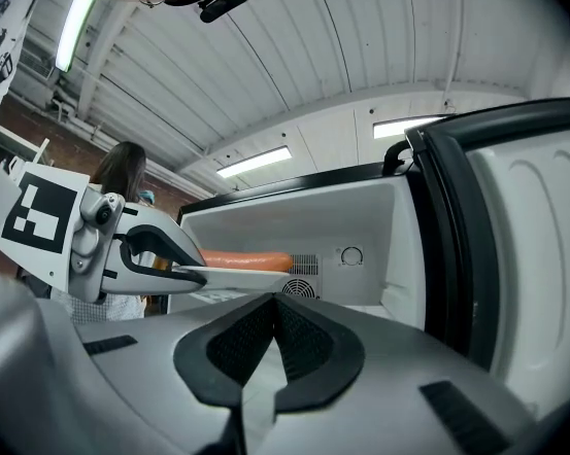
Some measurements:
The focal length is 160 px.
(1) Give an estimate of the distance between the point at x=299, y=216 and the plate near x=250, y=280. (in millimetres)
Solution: 123 mm
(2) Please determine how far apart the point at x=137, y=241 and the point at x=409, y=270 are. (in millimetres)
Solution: 284 mm
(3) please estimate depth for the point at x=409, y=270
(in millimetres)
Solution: 128 mm
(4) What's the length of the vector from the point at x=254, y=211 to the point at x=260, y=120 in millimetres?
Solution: 1953 mm
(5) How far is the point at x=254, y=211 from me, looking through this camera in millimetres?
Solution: 232 mm
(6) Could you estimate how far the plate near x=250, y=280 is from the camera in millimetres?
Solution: 160 mm
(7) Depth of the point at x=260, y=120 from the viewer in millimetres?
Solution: 1668 mm
